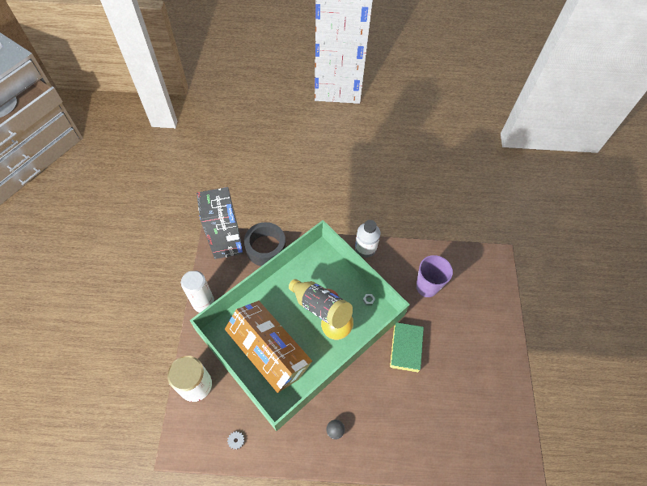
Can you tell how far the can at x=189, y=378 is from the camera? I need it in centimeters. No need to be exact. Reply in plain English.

The image puts the can at x=189, y=378 at a depth of 104 centimeters.

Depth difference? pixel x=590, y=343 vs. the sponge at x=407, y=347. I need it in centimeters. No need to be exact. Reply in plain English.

Pixel x=590, y=343 sits deeper in the scene than the sponge at x=407, y=347, by 94 centimeters.

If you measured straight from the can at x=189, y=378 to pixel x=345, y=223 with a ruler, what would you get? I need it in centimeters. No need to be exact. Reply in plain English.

Going straight from the can at x=189, y=378 to pixel x=345, y=223 covers 142 centimeters.

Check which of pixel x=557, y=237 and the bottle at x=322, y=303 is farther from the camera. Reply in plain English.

Out of pixel x=557, y=237 and the bottle at x=322, y=303, the one further from the camera is pixel x=557, y=237.

